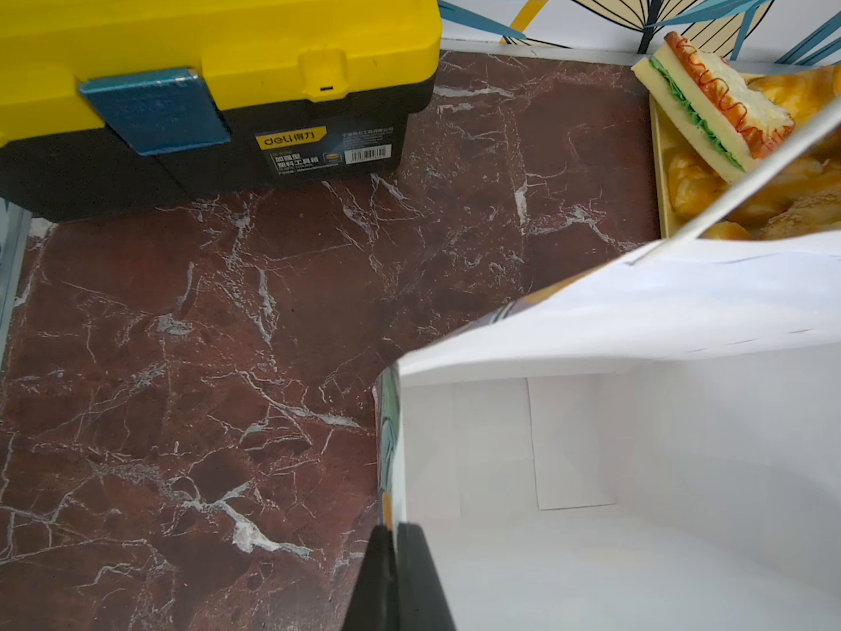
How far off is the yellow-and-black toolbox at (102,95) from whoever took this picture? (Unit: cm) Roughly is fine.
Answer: 22
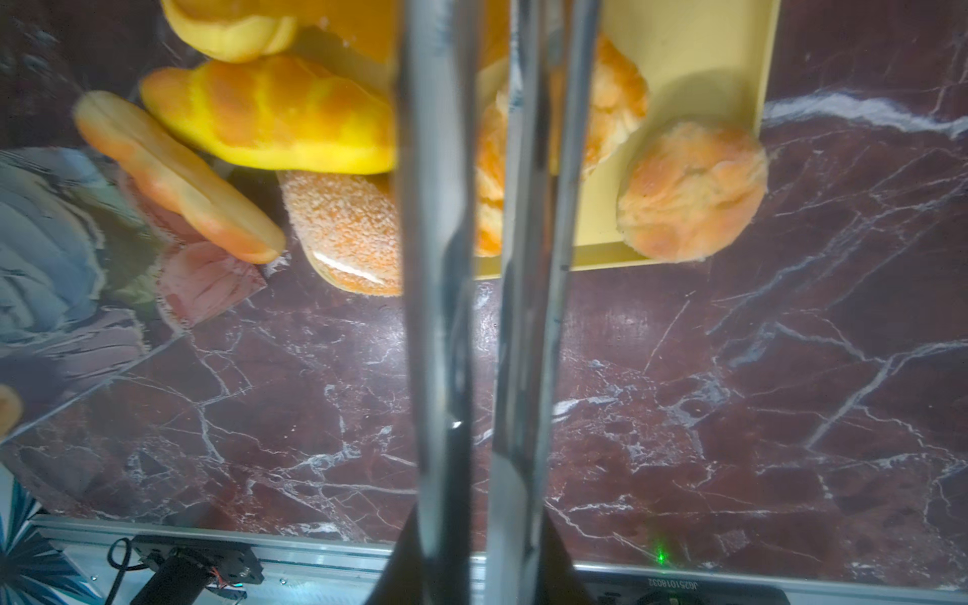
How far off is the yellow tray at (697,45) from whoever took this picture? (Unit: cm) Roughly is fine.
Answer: 17
